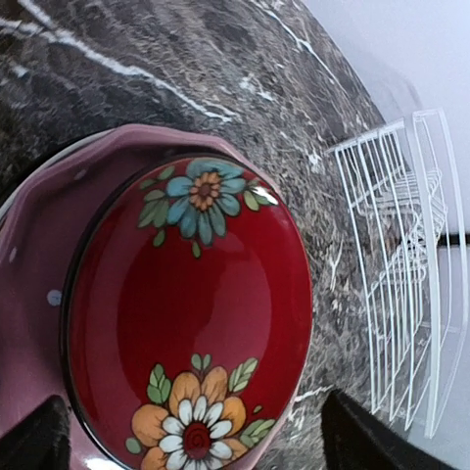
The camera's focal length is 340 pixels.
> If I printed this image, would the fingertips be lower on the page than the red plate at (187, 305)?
yes
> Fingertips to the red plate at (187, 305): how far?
2.5 in
